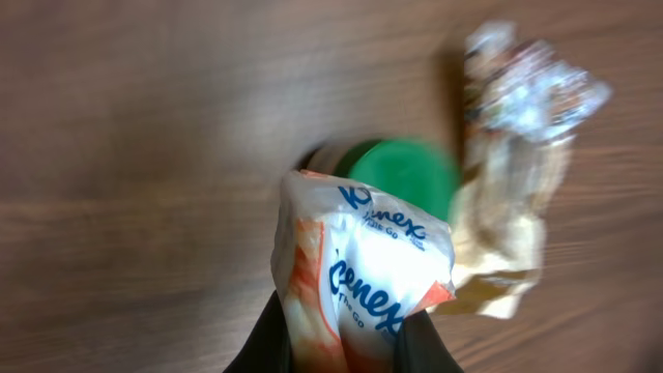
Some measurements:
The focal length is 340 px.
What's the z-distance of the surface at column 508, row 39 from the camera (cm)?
Somewhere near 23.9 cm.
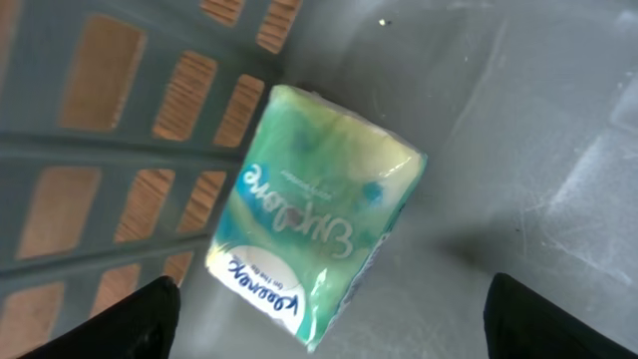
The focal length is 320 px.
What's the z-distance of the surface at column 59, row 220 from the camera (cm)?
Somewhere near 8.1 cm.
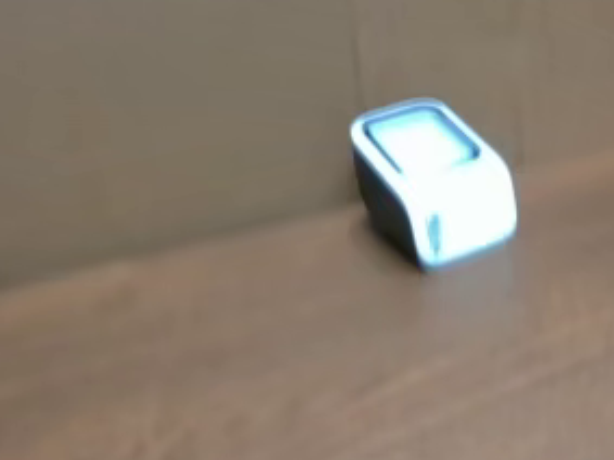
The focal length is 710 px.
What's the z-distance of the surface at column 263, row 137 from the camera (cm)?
Somewhere near 62.2 cm.
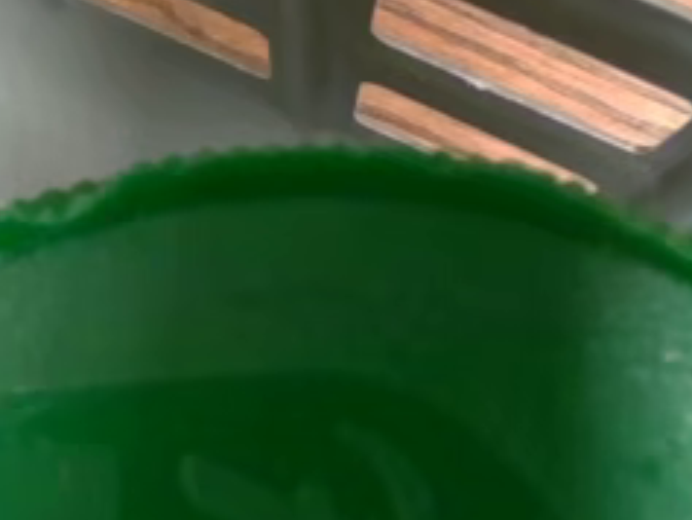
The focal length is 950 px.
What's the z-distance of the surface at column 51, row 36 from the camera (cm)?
Somewhere near 11.7 cm.
